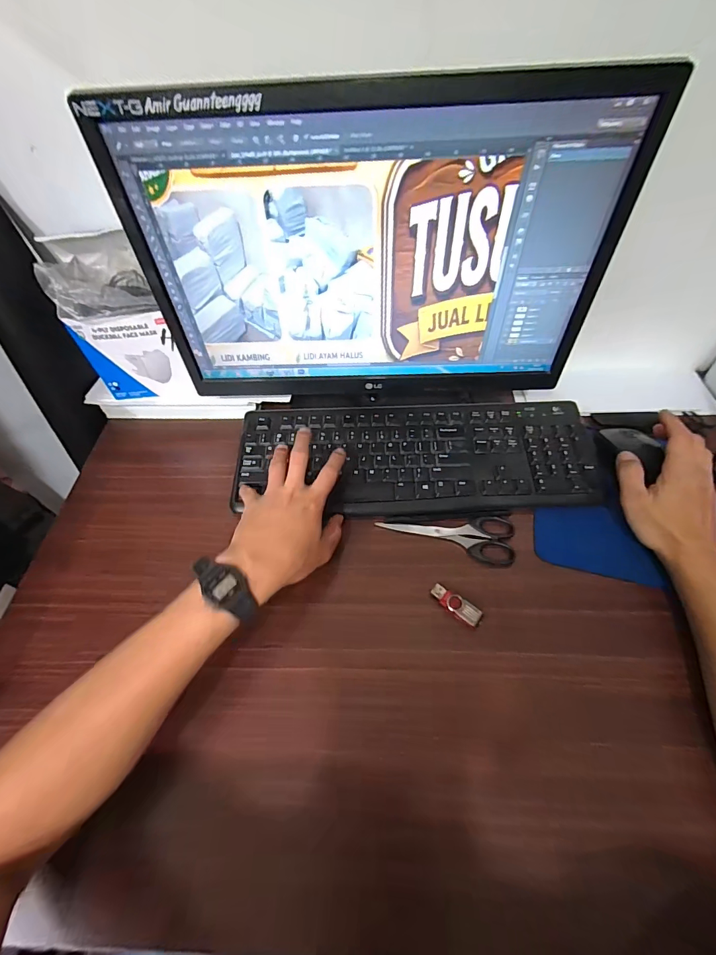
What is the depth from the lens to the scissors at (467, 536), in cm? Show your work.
Edges: (376, 526), (510, 522)
Real size across the view ≈ 15.1 cm
Size in the image = √((510 - 376)² + (526 - 522)²) = 134 px
Focal length ≈ 390 px
Depth = focal length × real size / size in the image = 390 × 15.1 / 134 = 43.9 cm
